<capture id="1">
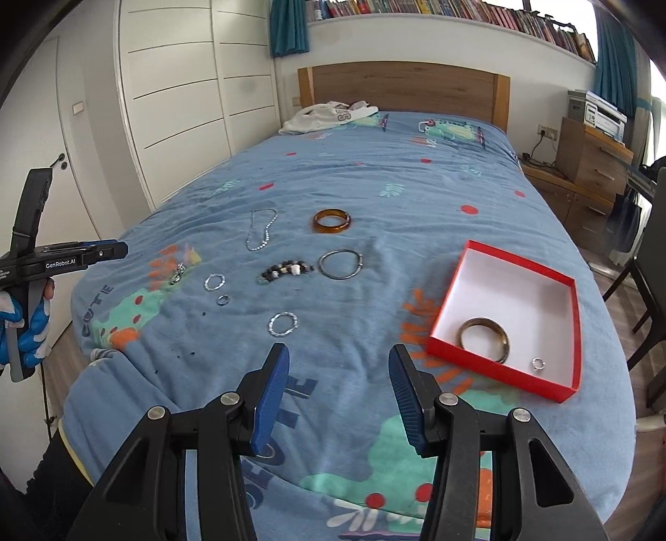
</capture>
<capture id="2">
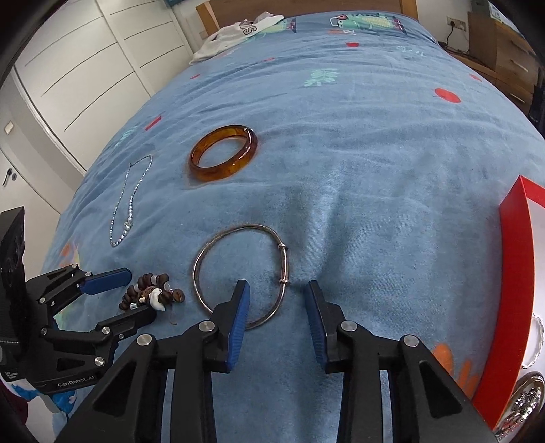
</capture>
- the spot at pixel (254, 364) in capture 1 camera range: 29 centimeters
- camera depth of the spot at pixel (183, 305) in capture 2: 13 centimeters
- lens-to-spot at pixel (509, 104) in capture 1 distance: 114 centimeters
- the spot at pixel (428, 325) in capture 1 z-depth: 31 centimeters
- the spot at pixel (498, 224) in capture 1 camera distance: 47 centimeters
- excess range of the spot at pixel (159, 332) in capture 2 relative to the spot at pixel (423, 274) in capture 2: 3 centimeters
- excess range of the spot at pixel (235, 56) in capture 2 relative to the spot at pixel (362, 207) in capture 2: 45 centimeters
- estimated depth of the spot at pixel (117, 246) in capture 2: 19 centimeters
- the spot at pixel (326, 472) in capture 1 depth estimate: 20 centimeters
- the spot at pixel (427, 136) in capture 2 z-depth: 15 centimeters
